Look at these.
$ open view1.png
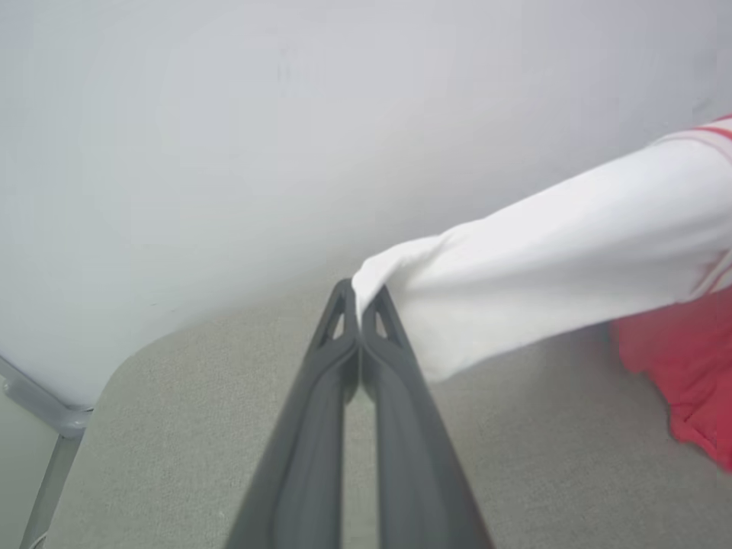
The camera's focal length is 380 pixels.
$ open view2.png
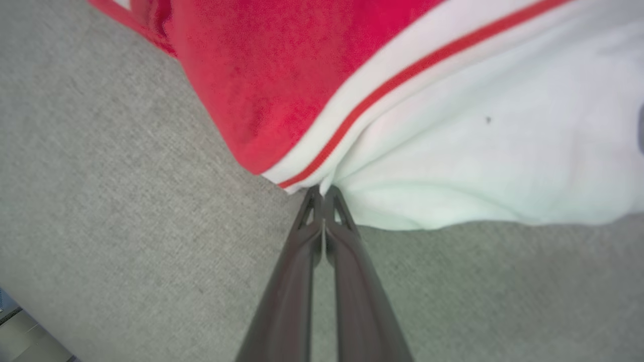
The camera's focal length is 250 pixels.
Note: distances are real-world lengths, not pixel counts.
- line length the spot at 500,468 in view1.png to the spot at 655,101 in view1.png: 72 centimeters
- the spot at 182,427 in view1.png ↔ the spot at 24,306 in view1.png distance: 50 centimeters
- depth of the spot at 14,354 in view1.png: 74 centimeters
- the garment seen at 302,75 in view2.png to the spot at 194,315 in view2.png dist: 12 centimeters
